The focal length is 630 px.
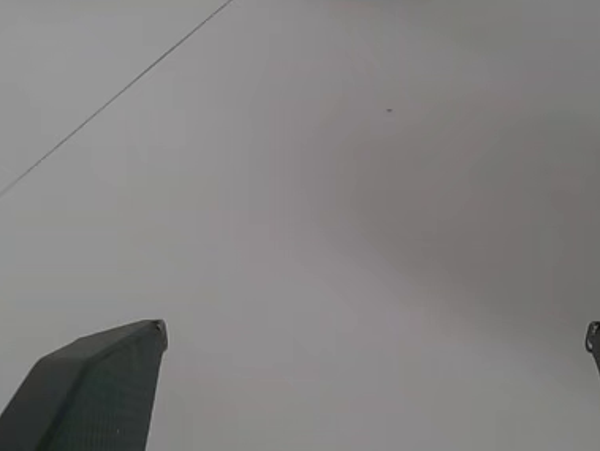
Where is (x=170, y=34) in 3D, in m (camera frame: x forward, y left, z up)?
(0.295, 0.059, 0.087)

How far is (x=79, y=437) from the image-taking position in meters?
0.068

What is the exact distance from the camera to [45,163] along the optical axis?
0.276 m

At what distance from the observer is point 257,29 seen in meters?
0.285

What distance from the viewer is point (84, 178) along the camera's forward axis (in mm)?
268

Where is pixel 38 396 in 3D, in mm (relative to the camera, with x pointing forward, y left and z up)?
(68, 29, -19)

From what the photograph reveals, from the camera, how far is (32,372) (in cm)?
7.4

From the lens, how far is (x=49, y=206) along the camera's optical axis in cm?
26.6

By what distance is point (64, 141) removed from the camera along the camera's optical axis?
0.280 m

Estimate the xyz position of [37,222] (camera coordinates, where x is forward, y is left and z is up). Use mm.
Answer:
(263, 109, 1)

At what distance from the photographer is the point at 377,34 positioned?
270 mm

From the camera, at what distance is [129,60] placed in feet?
0.960
